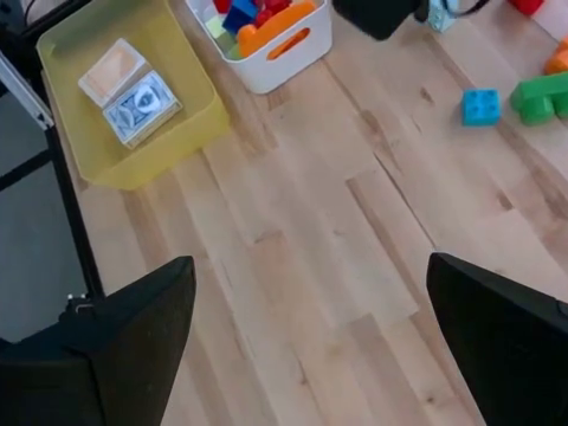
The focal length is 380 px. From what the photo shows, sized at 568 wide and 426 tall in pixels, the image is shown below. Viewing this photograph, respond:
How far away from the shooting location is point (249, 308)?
421mm

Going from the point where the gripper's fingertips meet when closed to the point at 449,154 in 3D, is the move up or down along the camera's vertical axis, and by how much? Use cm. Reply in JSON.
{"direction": "up", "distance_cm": 8.0}

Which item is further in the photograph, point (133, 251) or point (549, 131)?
point (133, 251)

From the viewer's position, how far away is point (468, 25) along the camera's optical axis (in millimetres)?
439

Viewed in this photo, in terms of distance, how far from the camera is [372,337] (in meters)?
0.382

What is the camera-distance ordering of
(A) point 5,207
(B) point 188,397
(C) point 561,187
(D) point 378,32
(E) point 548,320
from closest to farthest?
(E) point 548,320 < (D) point 378,32 < (C) point 561,187 < (B) point 188,397 < (A) point 5,207

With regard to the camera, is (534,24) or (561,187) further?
(534,24)

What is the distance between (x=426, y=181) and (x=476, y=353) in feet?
1.133

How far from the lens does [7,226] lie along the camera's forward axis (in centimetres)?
162.9

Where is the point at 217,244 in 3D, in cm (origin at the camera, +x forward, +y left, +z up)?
(44.9, 7.8, -3.6)

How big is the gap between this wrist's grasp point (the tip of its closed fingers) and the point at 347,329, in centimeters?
30.3

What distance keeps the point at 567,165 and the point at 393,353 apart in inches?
9.94

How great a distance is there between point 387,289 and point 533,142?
8.32 inches

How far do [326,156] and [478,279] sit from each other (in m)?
0.366

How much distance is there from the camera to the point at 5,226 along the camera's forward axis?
1.633 meters

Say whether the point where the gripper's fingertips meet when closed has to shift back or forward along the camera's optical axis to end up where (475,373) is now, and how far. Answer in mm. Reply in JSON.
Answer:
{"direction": "back", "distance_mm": 23}

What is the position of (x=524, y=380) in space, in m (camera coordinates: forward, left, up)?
(0.071, -0.045, -0.031)

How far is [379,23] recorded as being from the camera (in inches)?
11.80

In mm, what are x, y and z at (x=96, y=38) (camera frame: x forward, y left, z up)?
(561, 276, 257)

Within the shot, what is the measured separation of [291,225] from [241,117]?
0.157 metres

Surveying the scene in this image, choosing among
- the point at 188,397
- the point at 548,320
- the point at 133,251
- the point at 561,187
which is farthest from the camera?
the point at 133,251

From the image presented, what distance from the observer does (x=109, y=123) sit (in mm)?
526

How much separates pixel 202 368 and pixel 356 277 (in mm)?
193

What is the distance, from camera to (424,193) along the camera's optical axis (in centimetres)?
40.4

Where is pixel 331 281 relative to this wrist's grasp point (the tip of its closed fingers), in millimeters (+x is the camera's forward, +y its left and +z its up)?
(297, -40, -54)

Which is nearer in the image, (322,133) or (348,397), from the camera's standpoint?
(348,397)

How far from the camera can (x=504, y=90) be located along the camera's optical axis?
16.13 inches
